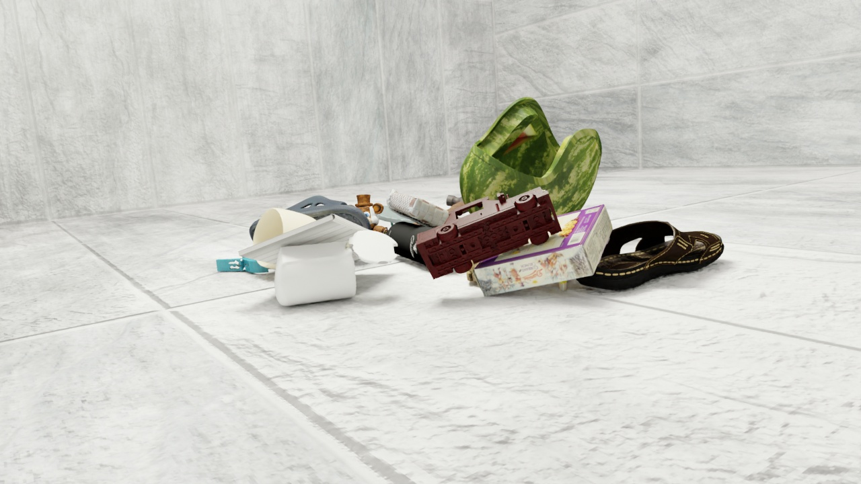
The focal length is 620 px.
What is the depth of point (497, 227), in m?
0.74
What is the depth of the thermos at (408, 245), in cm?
100.8
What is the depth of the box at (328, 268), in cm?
81.2
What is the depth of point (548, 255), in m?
0.78
